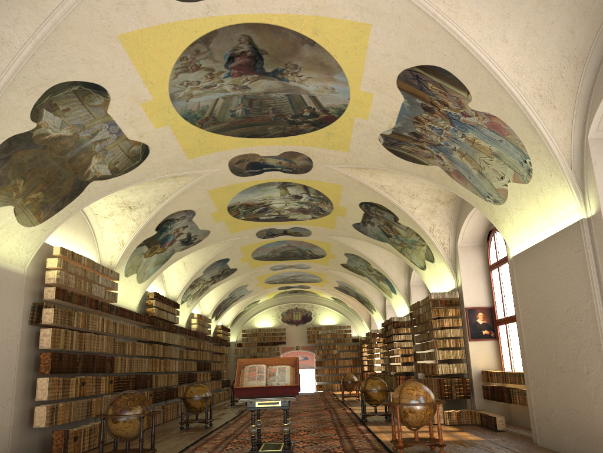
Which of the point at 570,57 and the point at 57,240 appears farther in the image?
the point at 57,240

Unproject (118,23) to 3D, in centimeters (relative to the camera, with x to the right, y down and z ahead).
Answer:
(-295, -343, 842)

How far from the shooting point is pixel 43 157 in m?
10.4

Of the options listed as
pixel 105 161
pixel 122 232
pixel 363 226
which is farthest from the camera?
pixel 363 226

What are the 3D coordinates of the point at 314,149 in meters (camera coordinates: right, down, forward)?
(0.34, -2.34, 13.99)

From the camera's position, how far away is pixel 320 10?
28.0 ft

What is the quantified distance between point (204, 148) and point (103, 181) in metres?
2.59

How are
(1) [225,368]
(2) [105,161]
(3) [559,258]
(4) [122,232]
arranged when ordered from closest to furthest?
1. (3) [559,258]
2. (2) [105,161]
3. (4) [122,232]
4. (1) [225,368]

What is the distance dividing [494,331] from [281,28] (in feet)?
36.3

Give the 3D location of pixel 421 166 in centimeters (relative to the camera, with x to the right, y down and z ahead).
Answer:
(293, -173, 1279)

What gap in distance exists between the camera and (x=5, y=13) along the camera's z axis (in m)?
7.63

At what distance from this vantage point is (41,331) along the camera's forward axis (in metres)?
12.0

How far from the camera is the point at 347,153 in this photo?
13801mm

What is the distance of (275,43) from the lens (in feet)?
31.2

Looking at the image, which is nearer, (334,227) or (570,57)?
(570,57)

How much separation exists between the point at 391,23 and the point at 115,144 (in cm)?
661

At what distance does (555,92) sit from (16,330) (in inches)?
458

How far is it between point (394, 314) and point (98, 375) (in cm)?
1950

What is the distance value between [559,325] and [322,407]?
50.3ft

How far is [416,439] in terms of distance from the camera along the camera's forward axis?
10490mm

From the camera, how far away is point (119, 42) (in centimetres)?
882

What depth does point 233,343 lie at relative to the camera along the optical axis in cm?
4091

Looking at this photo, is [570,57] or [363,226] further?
[363,226]
